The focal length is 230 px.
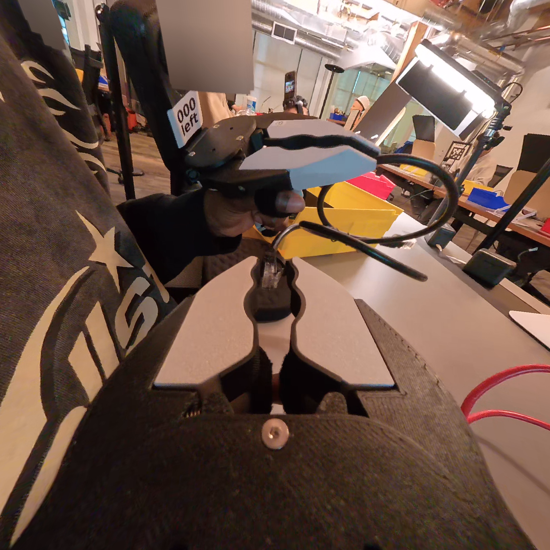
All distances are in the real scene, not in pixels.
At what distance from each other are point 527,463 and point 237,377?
32.8 centimetres

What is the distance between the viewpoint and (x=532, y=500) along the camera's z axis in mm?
194

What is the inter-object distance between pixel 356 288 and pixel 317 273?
308 mm

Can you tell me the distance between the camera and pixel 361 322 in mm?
84

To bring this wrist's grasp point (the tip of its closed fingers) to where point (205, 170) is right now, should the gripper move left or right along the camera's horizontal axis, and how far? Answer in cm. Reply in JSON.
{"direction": "left", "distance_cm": 5.3}

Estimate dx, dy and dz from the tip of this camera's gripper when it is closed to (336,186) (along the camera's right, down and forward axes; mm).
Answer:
(164, -229, 472)

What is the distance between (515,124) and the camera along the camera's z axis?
4051mm

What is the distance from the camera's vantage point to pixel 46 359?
0.12 metres

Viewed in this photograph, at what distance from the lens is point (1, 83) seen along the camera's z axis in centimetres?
13.0

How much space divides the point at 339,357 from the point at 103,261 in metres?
0.18

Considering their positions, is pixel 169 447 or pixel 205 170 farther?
pixel 205 170

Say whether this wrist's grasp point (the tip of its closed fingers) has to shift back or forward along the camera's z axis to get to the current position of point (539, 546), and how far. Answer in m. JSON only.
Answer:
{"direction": "forward", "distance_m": 0.026}

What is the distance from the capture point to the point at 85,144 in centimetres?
19.7

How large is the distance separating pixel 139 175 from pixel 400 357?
120.17 inches

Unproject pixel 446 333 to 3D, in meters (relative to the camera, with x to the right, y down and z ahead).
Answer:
(0.262, 0.089, 0.353)

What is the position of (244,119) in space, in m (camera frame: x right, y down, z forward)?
(-0.026, -0.136, 0.202)

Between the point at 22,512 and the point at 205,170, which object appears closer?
the point at 22,512

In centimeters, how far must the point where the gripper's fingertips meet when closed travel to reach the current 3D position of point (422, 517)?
11.9

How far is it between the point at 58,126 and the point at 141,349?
19.1 cm

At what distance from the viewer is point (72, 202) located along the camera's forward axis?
0.515ft

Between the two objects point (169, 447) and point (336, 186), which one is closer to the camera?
point (169, 447)

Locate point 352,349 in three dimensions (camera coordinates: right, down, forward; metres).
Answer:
(0.025, 0.024, 0.073)

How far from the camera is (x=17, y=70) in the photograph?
5.49 inches

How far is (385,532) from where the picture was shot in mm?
38

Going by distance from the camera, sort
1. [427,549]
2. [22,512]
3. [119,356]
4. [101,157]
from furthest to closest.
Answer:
[101,157], [119,356], [22,512], [427,549]

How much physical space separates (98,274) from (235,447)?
0.17 meters

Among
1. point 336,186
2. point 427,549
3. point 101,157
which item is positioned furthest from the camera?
point 336,186
